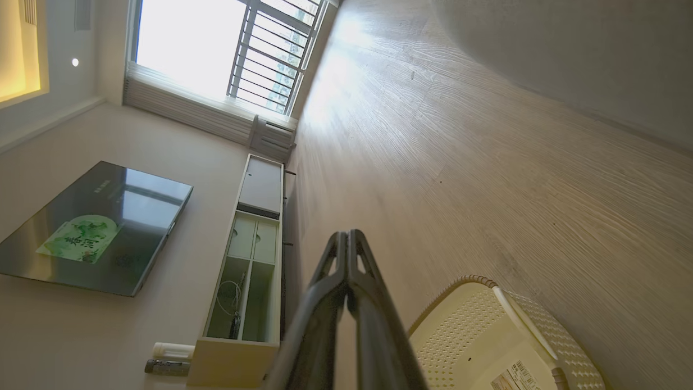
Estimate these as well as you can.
**Not the pixel distance, the real one: how far is the low cabinet at column 250, row 267 from the TV at column 94, row 227 in m?**
1.14

**How far off is the TV at column 94, row 227 from whoever took this picture in m?**
1.77

**Of point column 270, row 250 and the basket at column 492, row 340, is the latter farther from the camera? Return a boolean.**
False

**Less than 2.5 m from the camera: is that where the low cabinet at column 250, row 267 is? Return a boolean.**
True

